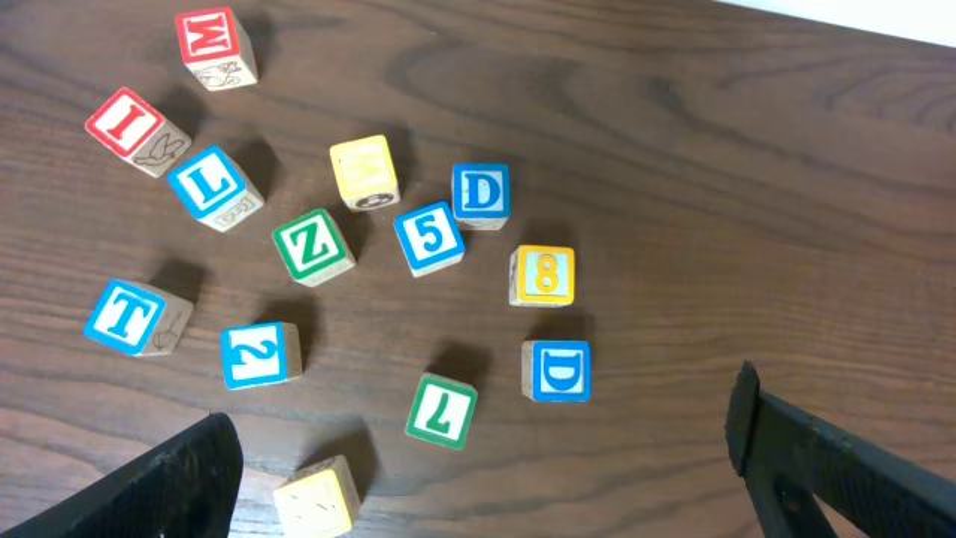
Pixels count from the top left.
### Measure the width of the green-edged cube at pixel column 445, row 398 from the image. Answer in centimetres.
Around 3.0 cm, I'd say.

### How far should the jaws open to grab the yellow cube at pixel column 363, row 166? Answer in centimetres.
Roughly 3.1 cm.

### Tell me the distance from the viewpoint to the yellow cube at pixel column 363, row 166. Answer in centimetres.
I'd estimate 25.9 cm.

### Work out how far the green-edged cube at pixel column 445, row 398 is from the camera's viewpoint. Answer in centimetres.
24.5 cm or so.

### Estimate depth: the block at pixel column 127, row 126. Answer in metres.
Estimated at 0.249 m.

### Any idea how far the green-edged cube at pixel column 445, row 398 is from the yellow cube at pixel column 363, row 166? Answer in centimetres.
Approximately 12.9 cm.

